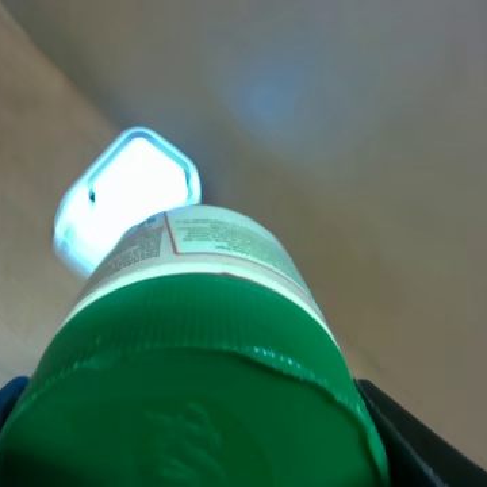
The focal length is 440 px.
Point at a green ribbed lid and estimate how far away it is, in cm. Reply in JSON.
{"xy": [190, 391], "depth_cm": 6.5}
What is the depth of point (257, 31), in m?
0.365
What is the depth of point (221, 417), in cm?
6.6
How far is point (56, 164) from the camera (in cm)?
48.2
